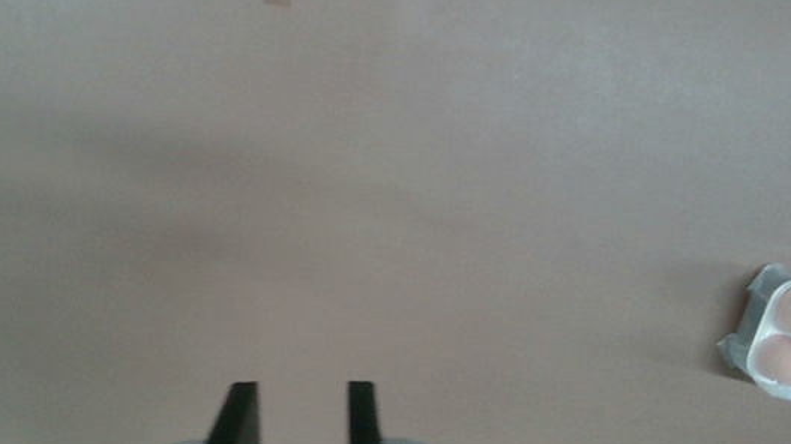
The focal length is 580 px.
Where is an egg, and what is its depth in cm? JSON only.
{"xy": [782, 360], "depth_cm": 48.9}
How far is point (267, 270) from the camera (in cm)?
54.2
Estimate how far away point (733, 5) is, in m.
0.483
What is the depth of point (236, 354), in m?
0.558
